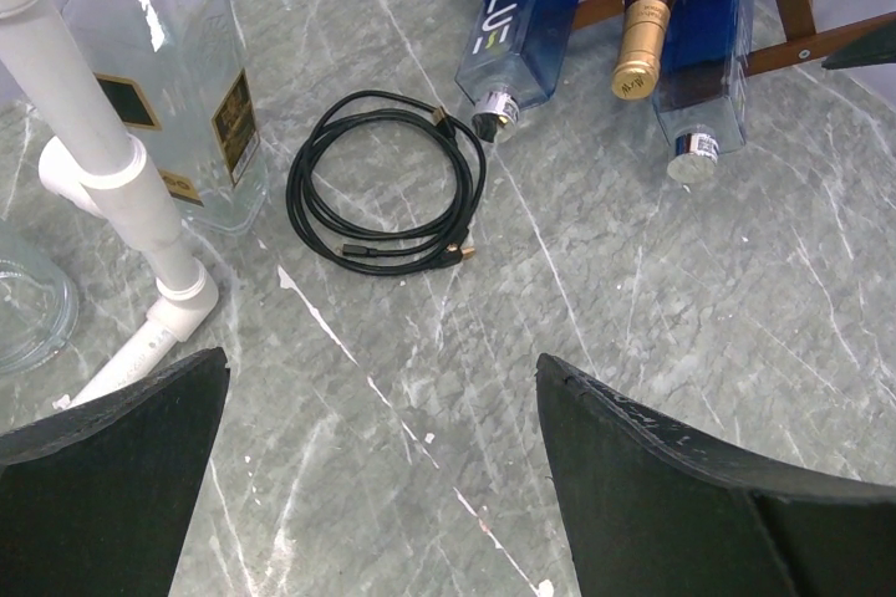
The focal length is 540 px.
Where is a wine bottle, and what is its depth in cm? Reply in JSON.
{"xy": [637, 50], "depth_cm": 34.8}
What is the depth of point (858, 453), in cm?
40.8
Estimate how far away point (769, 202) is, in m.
0.490
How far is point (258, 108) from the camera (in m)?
0.482
